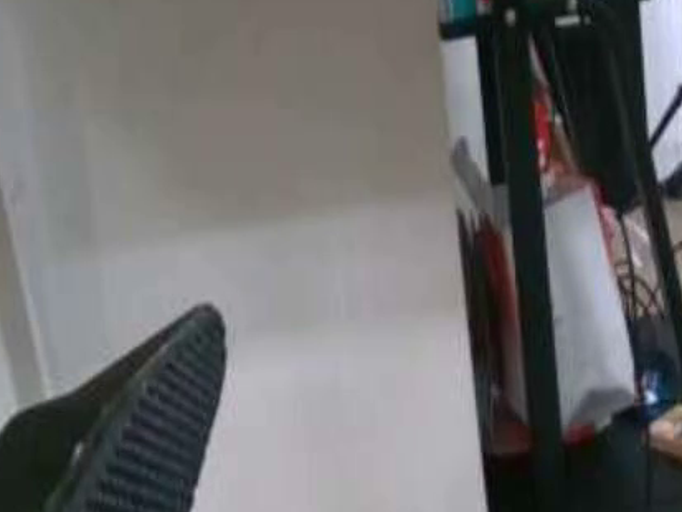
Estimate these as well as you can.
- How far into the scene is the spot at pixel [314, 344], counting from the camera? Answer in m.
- 0.867 m.
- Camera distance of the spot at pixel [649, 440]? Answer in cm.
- 110.4 cm.
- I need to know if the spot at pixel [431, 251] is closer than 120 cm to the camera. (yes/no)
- Yes.
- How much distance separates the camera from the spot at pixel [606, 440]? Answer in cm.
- 115.0 cm.
